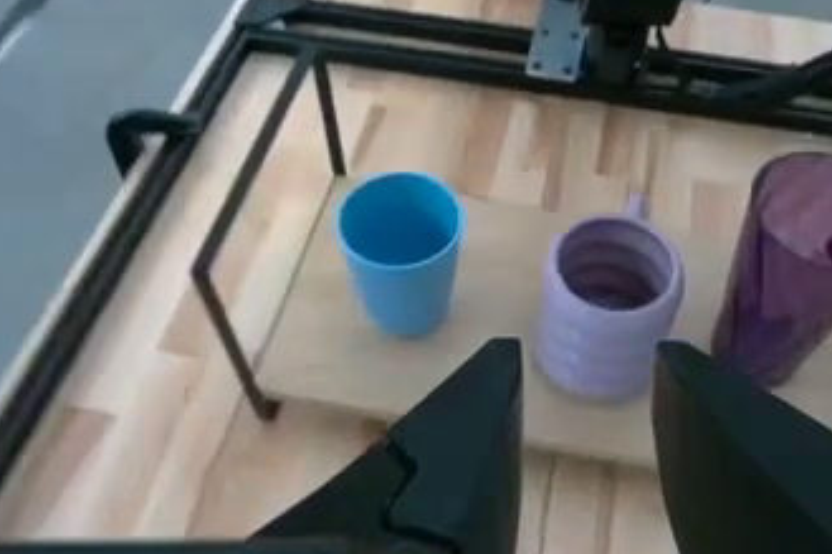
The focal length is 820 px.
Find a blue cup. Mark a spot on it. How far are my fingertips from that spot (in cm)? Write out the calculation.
Where the fingertips would meet: pixel (591, 374), depth ≈ 11.0 cm
Blue cup: pixel (398, 223), depth ≈ 57.1 cm
Forward = object depth − fingertip depth = 57.1 − 11.0 = 46.1 cm
Right of the fingertips ≈ -9.1 cm
Down from the fingertips ≈ -2.4 cm
Total distance = √(forward² + right² + down²) = √(46.1² + (-9.1)² + (-2.4)²) = 47.1 cm
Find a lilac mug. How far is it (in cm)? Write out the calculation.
Location: (613, 271)
Edges: (602, 400), (620, 214)
Size in pixels = √((620 − 602)² + (400 − 214)²) = 187 px
True size ≈ 12.5 cm
Depth = focal length × true size / size in pixels = 820 × 12.5 / 187 = 54.8 cm
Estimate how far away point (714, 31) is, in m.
0.894
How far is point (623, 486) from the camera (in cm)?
57.0
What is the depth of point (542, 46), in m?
0.818
